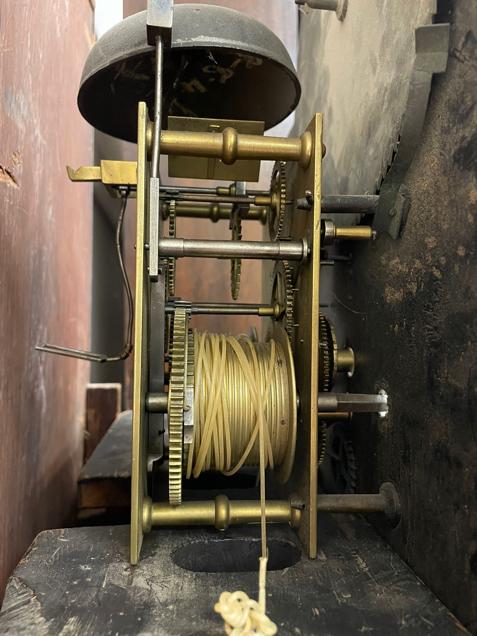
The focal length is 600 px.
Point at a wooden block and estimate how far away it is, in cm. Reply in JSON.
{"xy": [100, 412], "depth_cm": 42.4}
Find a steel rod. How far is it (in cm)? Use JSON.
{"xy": [233, 249], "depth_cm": 21.8}
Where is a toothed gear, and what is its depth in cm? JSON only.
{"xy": [177, 405], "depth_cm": 20.0}
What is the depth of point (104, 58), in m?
0.237
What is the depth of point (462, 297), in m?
0.183
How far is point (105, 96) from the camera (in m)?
0.274
